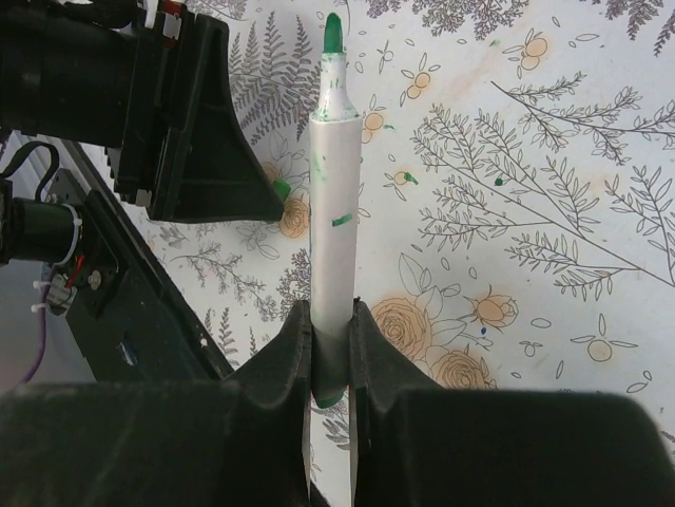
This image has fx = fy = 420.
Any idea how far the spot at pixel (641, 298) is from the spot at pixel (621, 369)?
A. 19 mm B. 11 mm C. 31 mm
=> C. 31 mm
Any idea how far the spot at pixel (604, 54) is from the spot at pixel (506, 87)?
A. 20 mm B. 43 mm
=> B. 43 mm
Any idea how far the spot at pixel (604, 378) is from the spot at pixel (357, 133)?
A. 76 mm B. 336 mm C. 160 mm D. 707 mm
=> C. 160 mm
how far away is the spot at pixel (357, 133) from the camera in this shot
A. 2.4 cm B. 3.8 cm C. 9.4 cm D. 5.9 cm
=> C. 9.4 cm
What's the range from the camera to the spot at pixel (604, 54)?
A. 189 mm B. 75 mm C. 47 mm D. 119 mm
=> A. 189 mm
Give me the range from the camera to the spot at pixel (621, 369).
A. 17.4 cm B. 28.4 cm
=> A. 17.4 cm
